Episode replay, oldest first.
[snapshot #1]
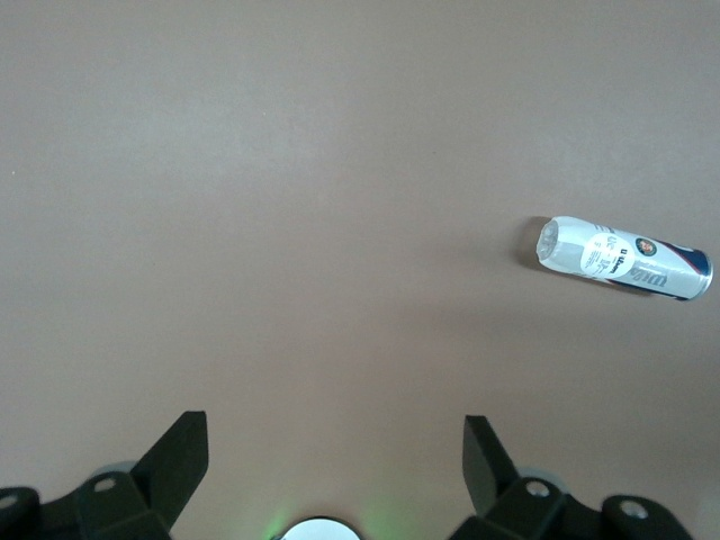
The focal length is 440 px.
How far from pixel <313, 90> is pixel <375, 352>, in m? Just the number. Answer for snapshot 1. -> 0.390
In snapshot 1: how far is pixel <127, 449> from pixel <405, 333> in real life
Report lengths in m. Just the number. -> 0.490
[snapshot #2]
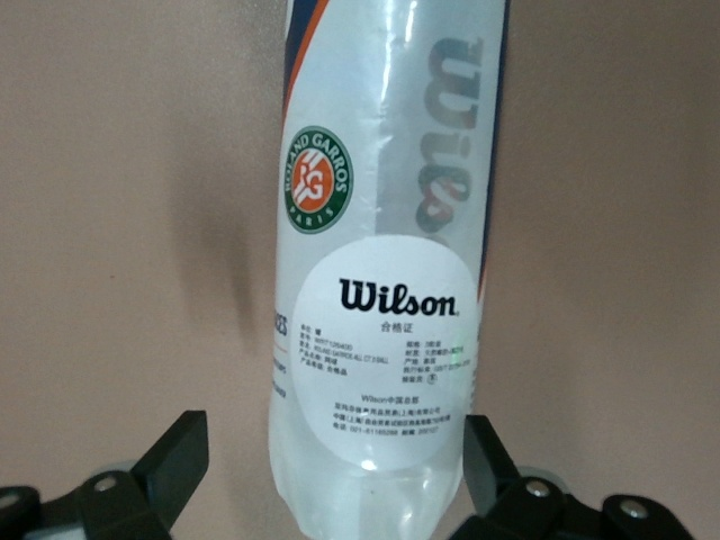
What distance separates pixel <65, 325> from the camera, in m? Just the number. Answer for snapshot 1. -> 0.664
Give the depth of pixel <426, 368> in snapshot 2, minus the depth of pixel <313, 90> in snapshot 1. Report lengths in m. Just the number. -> -0.469
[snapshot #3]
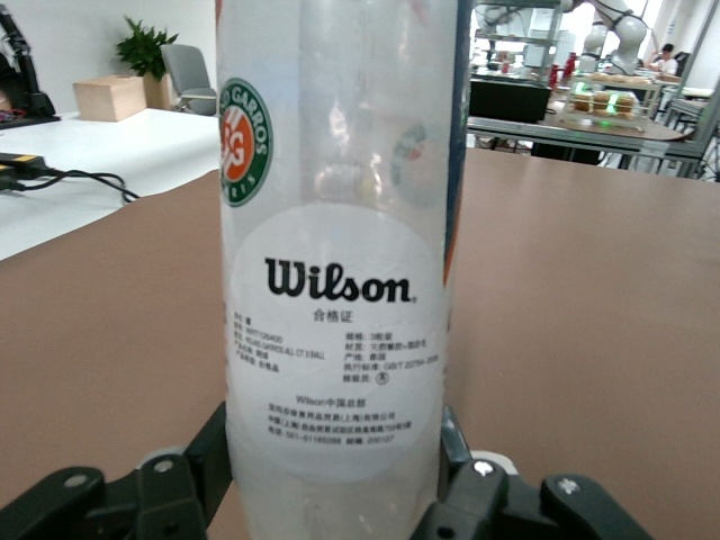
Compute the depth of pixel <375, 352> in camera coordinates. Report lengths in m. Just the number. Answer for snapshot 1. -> 0.671
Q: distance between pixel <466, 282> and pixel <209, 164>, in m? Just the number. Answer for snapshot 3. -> 0.611
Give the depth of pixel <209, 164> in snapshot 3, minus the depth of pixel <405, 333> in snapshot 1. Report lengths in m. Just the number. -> 0.214
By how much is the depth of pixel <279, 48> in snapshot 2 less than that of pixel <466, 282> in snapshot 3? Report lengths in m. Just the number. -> 0.329
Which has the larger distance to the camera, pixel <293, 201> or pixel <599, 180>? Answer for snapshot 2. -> pixel <599, 180>
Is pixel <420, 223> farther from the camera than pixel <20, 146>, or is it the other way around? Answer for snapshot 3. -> pixel <20, 146>
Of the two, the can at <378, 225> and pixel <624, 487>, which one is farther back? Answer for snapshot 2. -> pixel <624, 487>
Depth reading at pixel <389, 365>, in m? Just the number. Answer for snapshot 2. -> 0.126
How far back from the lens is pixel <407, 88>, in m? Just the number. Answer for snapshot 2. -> 0.118
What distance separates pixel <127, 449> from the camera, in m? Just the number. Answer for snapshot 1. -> 0.705
